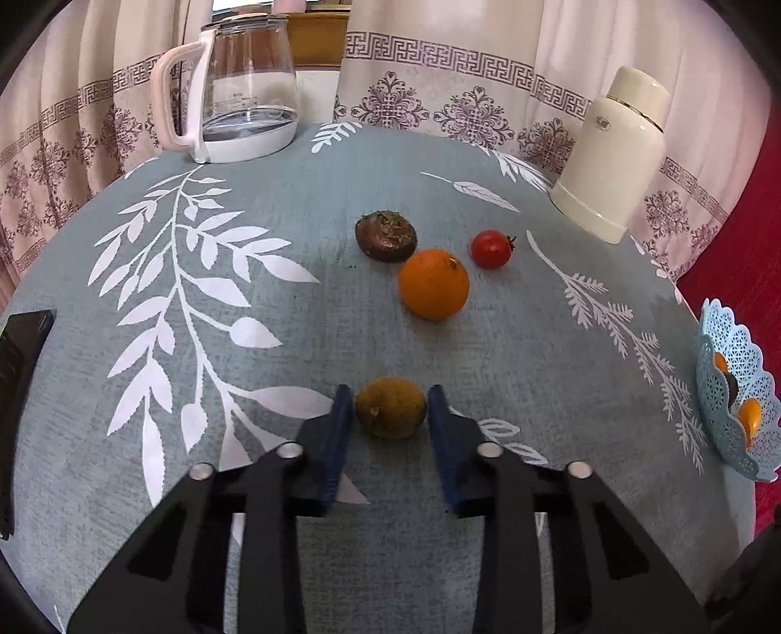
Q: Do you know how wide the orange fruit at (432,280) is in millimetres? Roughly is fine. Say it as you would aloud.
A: Thirty-nine millimetres.
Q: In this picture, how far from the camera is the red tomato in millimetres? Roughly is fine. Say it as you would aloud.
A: One hundred ninety-seven millimetres.
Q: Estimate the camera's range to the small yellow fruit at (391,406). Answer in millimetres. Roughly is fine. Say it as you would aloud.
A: One hundred nine millimetres.
